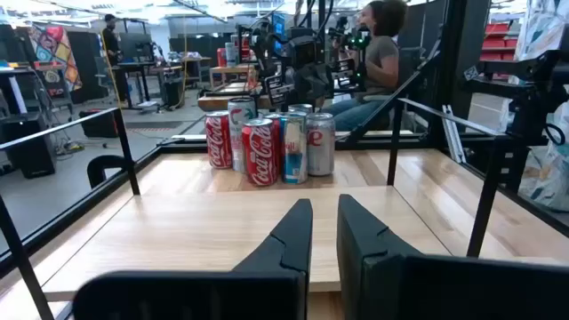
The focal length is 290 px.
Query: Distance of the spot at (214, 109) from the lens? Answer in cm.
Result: 178.5 centimetres.
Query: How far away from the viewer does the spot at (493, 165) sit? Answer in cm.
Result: 25.2 centimetres.
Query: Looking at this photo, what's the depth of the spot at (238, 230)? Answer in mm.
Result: 352 millimetres.
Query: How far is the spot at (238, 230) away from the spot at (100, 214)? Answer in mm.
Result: 294 millimetres.
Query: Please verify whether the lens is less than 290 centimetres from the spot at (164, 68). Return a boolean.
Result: False
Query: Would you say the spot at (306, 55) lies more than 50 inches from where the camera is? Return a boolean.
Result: False
